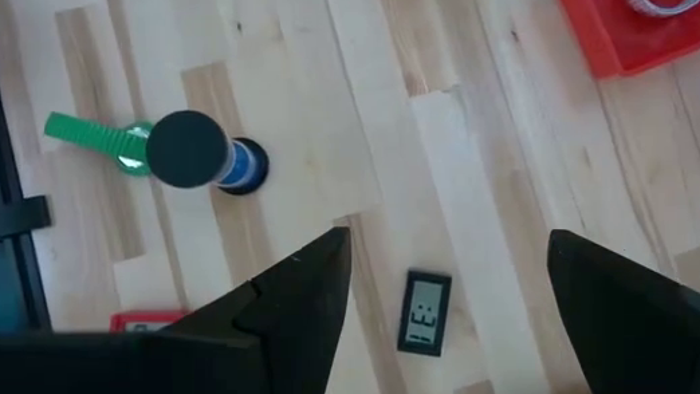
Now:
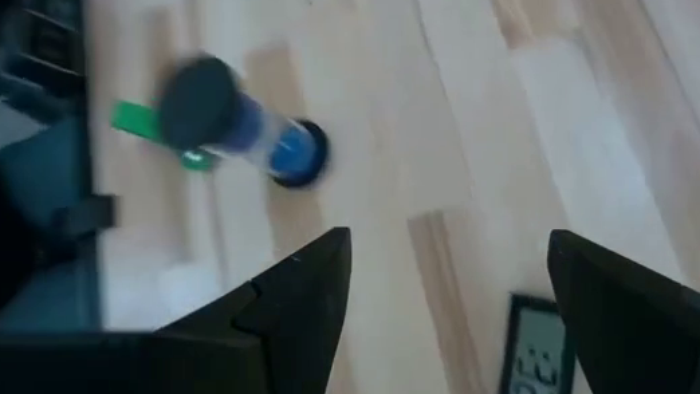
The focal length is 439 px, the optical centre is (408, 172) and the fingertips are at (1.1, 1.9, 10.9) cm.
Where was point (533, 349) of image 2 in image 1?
[421, 305]
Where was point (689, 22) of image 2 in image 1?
[524, 88]
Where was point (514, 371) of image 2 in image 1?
[409, 321]
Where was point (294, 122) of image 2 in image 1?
[238, 142]
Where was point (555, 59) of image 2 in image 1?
[441, 107]
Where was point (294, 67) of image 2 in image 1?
[231, 89]
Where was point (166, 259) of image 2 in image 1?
[110, 253]
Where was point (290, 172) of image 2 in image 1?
[238, 184]
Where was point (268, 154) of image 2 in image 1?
[226, 175]
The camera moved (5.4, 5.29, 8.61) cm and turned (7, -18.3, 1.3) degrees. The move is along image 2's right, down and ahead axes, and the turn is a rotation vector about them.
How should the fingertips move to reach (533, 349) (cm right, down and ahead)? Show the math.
In image 1: (421, 305)
Lens distortion: small
Corrected for the turn = (421, 305) rotated by (-7, 18.3, -1.3) degrees = (576, 376)
Disparity in x = 576 - 533 = 43 px
Pixels from centre = 576 - 408 = 168 px
Depth = (focal length * move right - pixels from centre * move ahead) / disparity = (439 * 5.4 - 168 * 8.61) / 43 = (2370.6 - 1446.48) / 43 = 924.12 / 43 = 21.5 cm
Right of the camera = (x - centre x) * depth / focal length = (533 - 408) * 21.5 / 439 = 6.1 cm
Down from the camera = (y - centre y) * depth / focal length = (349 - 172) * 21.5 / 439 = 8.7 cm
Offset = (right, down, depth) - fingertips = (6.1, 8.7, 21.5) - (1.1, 1.9, 10.9) = (5.0, 6.8, 10.6) cm
Would closing now pinch that exact spot? no
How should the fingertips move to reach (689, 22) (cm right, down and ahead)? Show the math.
In image 1: (524, 88)
Lens distortion: small
Corrected for the turn = (524, 88) rotated by (-7, 18.3, -1.3) degrees = (689, 130)
Disparity in y = 130 - 22 = 108 px
Pixels from centre = 130 - 172 = -42 px
Depth = (focal length * move down - pixels from centre * move ahead) / disparity = (439 * 5.29 - (-42) * 8.61) / 108 = (2322.31 - (-361.62)) / 108 = 2683.93 / 108 = 24.9 cm
Right of the camera: about 16.2 cm
Down from the camera: about -8.6 cm
Offset = (right, down, depth) - fingertips = (16.2, -8.6, 24.9) - (1.1, 1.9, 10.9) = (15.1, -10.5, 14.0) cm
Would closing now pinch that exact spot? no
